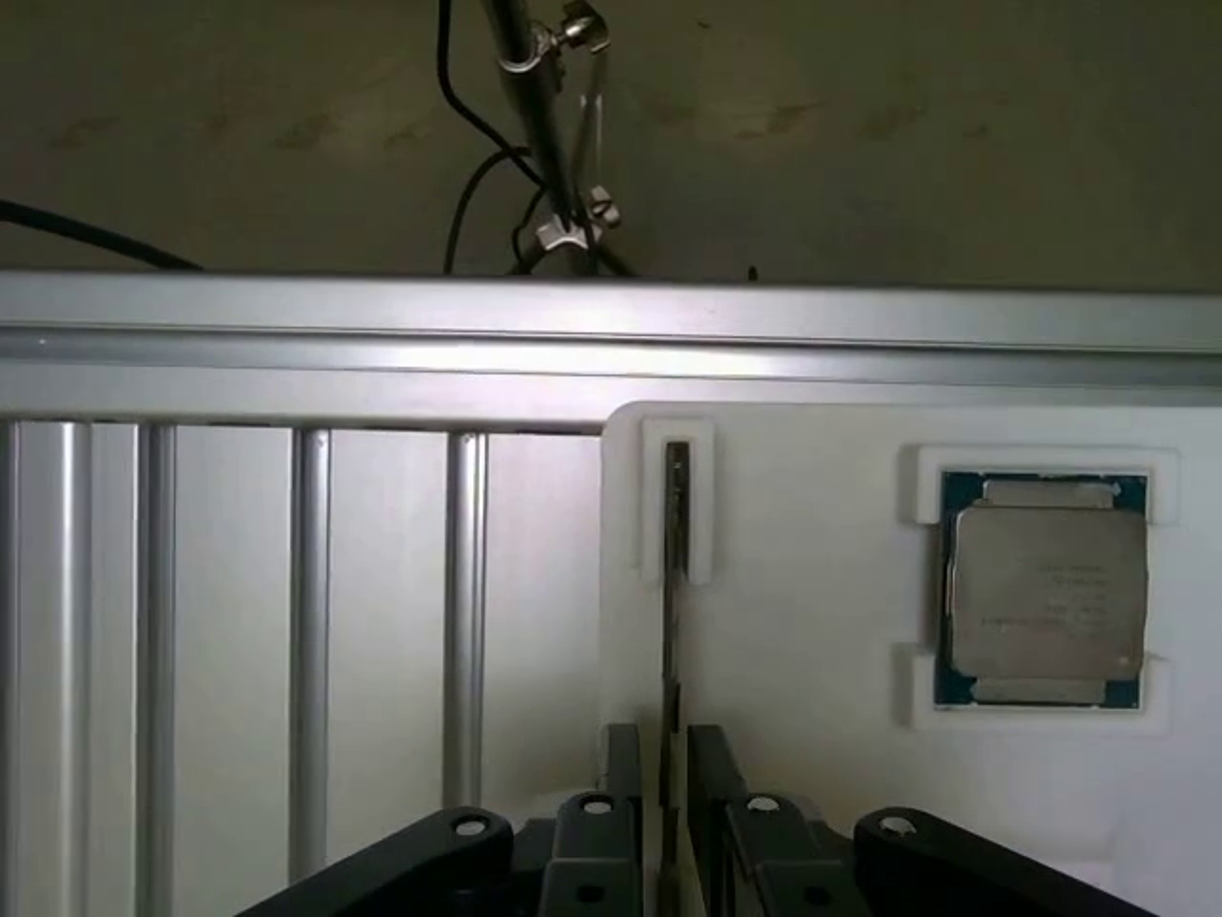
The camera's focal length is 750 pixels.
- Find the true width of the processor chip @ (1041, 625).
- 1.7 in
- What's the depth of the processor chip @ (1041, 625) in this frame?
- 6.4 in
